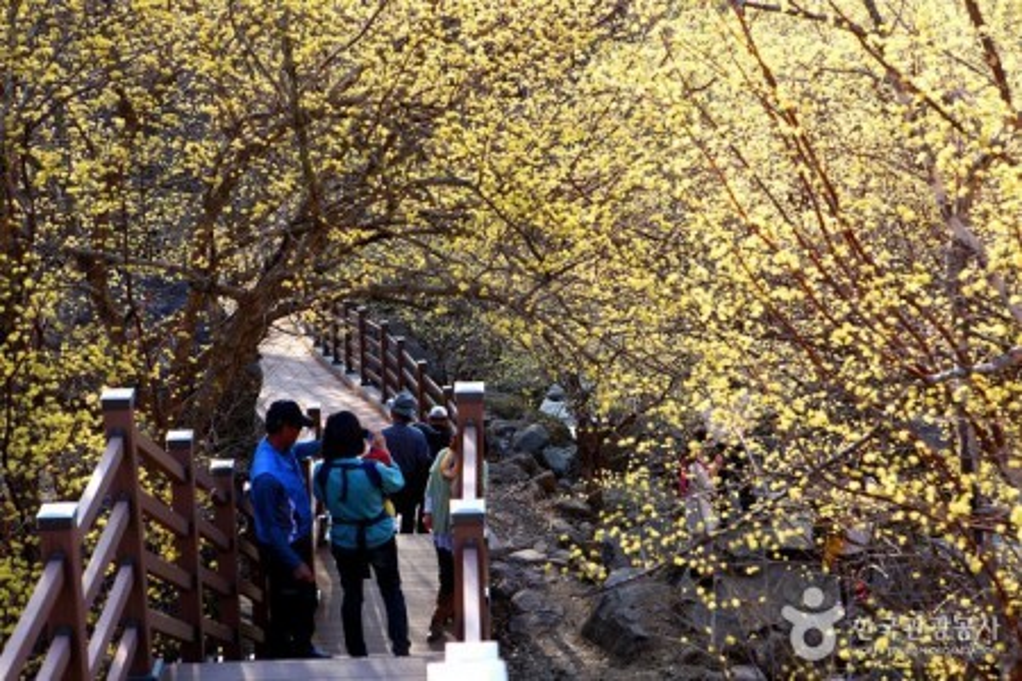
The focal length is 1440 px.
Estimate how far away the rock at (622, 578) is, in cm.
1473.4
